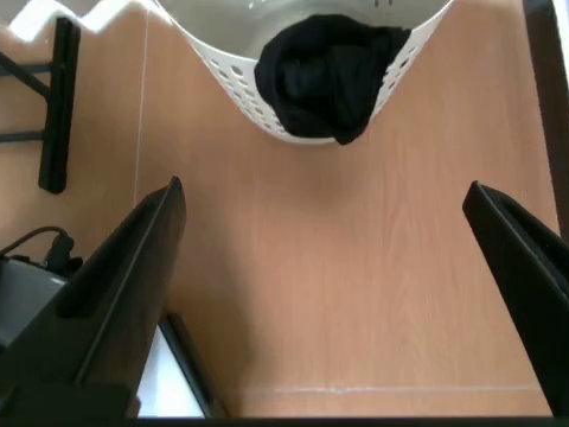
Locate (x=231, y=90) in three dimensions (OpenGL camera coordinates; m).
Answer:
(-0.081, 0.190, -0.593)

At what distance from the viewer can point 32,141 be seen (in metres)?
0.84

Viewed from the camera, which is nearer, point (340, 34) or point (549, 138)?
point (340, 34)

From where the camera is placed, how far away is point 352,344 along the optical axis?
0.68 meters

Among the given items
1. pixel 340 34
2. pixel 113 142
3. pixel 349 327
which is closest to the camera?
pixel 340 34

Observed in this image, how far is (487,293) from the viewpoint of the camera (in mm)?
673

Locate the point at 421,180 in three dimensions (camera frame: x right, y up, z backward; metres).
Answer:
(0.265, 0.063, -0.730)

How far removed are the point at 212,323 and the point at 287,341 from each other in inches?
5.64

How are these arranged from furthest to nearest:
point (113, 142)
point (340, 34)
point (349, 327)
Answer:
point (113, 142) > point (349, 327) > point (340, 34)

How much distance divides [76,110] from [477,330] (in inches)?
36.42

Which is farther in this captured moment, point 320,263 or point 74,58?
point 74,58

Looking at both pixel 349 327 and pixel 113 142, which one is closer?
pixel 349 327

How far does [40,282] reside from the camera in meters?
0.52

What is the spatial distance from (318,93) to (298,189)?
0.32 meters

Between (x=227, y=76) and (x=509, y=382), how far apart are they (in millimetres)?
679

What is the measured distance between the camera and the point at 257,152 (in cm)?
78.0

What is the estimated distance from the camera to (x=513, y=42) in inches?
30.37

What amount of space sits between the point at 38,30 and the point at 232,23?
51.1cm

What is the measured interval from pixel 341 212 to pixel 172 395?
1.410 feet

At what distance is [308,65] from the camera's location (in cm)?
44.2

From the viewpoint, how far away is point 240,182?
0.77 m

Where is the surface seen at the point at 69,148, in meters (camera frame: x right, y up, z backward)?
(-0.460, 0.139, -0.830)

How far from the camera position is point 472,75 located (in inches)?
30.12
